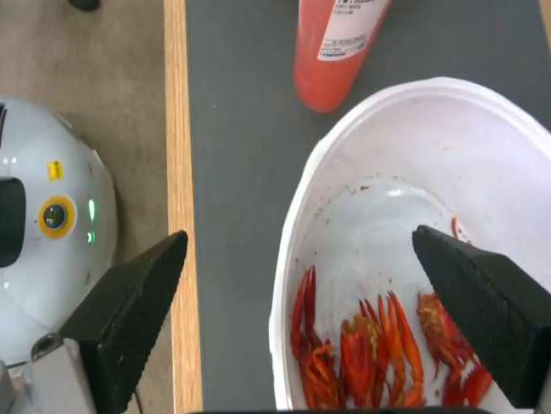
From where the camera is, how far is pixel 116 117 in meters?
1.055

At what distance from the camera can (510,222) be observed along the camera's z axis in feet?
0.748

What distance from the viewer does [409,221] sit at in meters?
0.266

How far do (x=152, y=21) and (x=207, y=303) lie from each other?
1173mm

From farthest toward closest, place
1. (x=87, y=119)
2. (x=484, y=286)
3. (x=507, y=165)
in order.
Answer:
1. (x=87, y=119)
2. (x=507, y=165)
3. (x=484, y=286)

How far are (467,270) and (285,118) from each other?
0.202 meters

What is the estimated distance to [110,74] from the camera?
107.7cm

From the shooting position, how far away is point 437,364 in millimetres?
239

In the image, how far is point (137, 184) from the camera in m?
1.029

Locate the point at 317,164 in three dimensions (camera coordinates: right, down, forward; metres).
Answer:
(0.025, -0.019, 0.166)

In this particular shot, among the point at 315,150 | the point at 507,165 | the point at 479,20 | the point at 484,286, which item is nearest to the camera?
the point at 484,286

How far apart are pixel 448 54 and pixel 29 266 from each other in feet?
3.069

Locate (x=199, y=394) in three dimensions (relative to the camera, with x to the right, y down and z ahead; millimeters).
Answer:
(-61, 114, 226)

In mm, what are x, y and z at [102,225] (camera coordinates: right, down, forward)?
(-515, 41, 830)

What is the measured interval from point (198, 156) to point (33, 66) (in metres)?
1.216

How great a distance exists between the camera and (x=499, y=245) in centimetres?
24.1

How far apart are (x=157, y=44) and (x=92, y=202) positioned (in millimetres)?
575

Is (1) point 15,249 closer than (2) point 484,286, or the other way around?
(2) point 484,286

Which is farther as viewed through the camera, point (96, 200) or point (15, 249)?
point (96, 200)

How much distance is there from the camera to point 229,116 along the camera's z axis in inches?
10.31

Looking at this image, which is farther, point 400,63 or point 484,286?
point 400,63

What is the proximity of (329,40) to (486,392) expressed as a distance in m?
0.242

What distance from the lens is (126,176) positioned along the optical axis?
1.029 m
